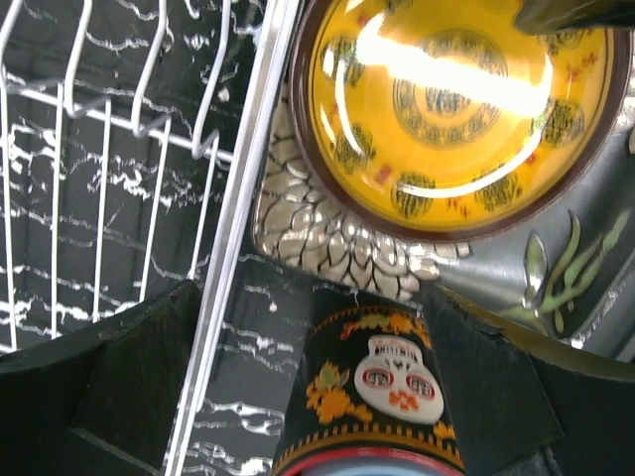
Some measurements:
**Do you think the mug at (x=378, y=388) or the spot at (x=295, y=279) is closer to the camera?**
the mug at (x=378, y=388)

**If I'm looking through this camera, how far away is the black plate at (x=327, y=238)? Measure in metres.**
0.220 m

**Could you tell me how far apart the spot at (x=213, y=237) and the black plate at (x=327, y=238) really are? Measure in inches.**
3.1 in

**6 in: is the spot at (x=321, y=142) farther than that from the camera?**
yes

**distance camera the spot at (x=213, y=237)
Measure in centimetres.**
25.0 cm

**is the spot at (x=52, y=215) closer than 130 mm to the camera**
no

